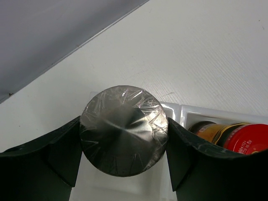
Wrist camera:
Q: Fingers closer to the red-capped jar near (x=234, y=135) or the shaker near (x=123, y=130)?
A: the shaker
